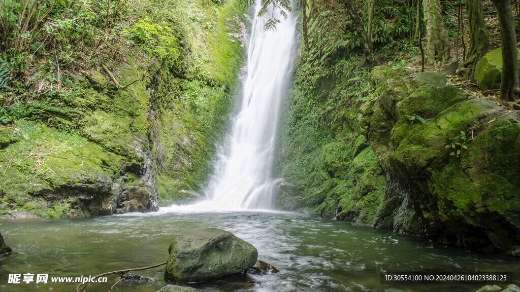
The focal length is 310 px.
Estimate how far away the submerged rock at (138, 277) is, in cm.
332.4
